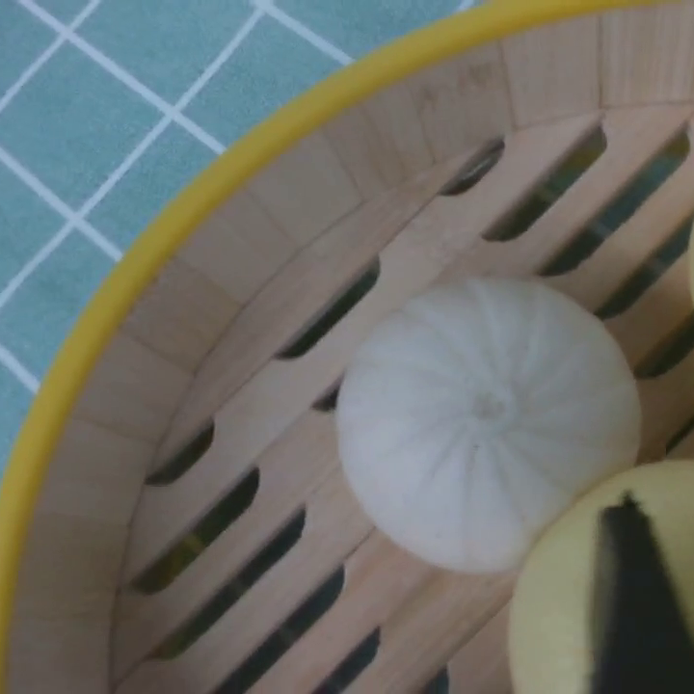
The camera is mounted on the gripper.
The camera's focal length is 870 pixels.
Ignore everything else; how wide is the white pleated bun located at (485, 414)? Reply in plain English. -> 5.2 centimeters, roughly.
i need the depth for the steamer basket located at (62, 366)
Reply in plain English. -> 15.3 centimeters or so.
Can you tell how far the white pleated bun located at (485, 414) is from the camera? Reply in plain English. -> Approximately 14.1 centimeters.
